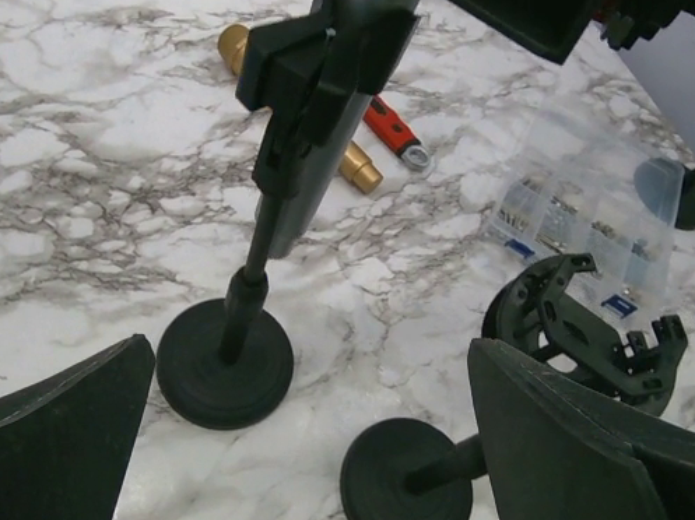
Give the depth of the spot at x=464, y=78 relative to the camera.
That's 73.2 cm.
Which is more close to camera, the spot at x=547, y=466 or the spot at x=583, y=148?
Pretty sure it's the spot at x=547, y=466.
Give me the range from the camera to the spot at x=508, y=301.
30.4 cm, roughly.
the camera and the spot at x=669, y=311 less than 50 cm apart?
no
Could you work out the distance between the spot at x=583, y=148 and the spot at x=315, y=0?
Best guess: 61.2 cm.
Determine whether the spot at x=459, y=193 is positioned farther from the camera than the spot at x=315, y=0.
yes
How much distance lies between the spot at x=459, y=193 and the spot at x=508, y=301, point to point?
Looks like 33.4 cm.
